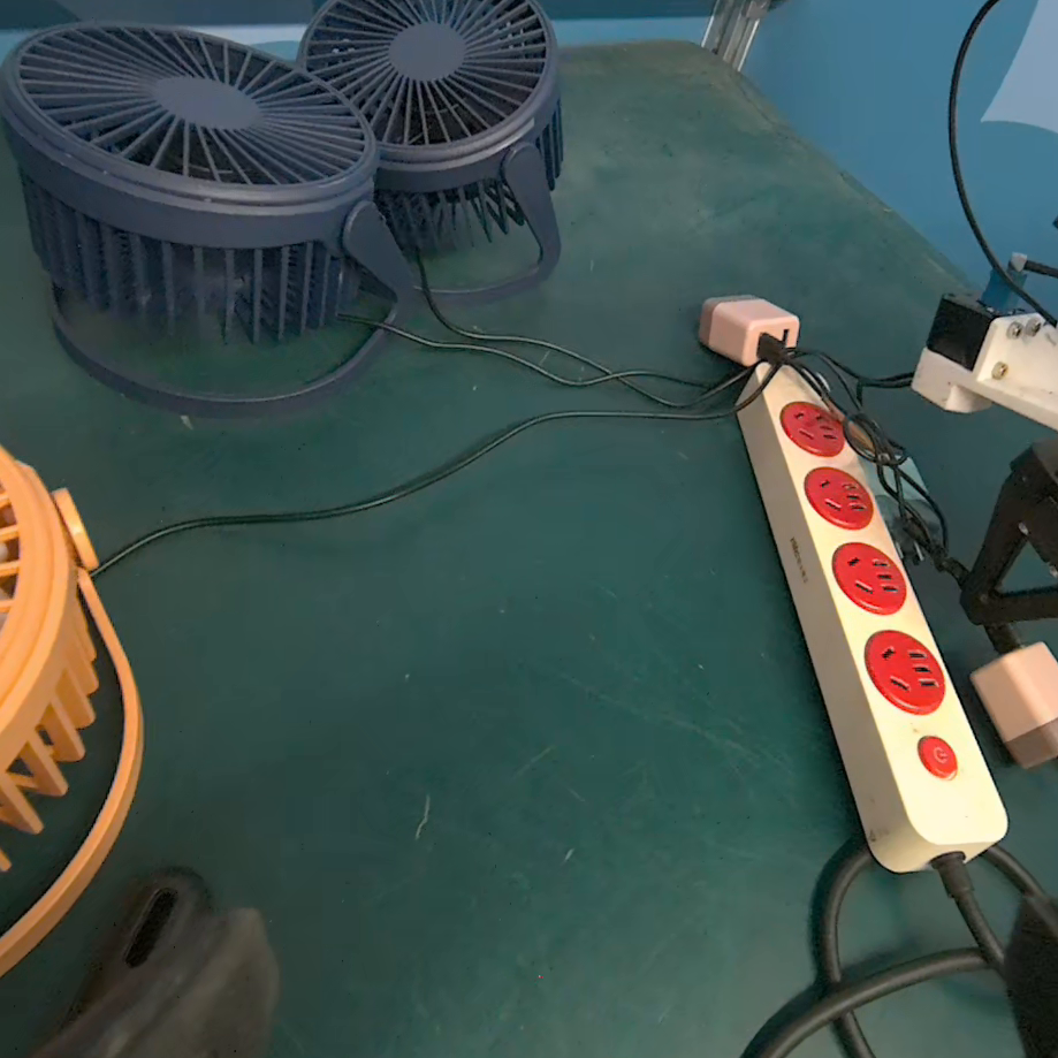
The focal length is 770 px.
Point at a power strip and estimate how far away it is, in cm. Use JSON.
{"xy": [919, 776], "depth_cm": 29.3}
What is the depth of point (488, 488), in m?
0.341
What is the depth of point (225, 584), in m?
0.281
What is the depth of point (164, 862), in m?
0.229
